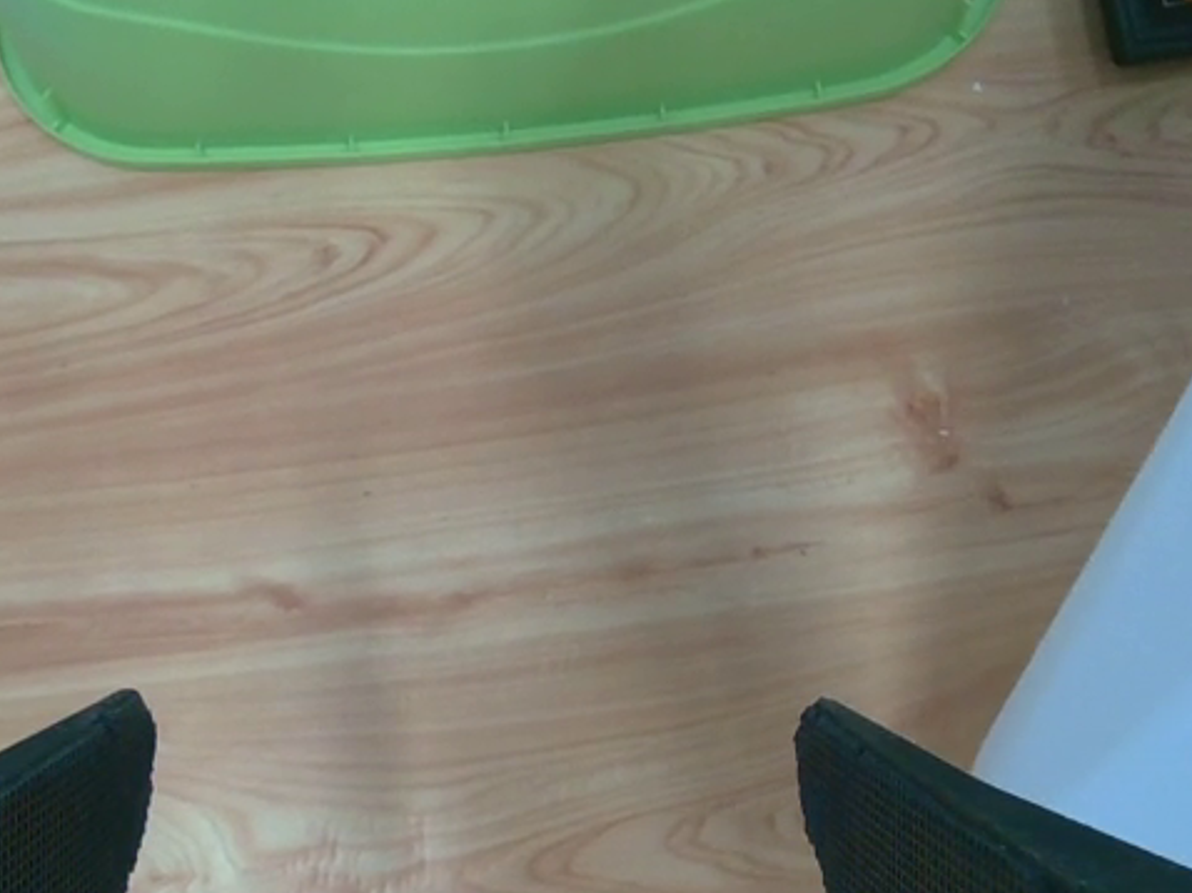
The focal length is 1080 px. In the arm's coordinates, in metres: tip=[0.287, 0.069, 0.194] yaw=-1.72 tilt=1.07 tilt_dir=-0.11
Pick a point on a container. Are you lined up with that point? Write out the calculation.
Container: at (180, 71)
Where the gripper would land if lowered vertically: (519, 762)
Gap right in the image ≈ -0.105 m
Gap up in the image ≈ 0.205 m
Image right, in the arm's axes = (cos(yaw), sin(yaw)) = (cos(-1.72), sin(-1.72)) = (-0.149, -0.989)
Image up, in the arm's axes = (-sin(yaw), cos(yaw)) = (0.989, -0.149)
Move = gap right × image right + gap up × image up = -0.105 × (-0.149, -0.989) + 0.205 × (0.989, -0.149) = (0.218, 0.073) m
New position = tip + move = (0.287, 0.069) + (0.218, 0.073) = (0.505, 0.142) m
Distance to move = √(0.218² + 0.073²) = 0.230 m
Lined up (within 0.02 m)? 0.230 ≥ 0.02, so no
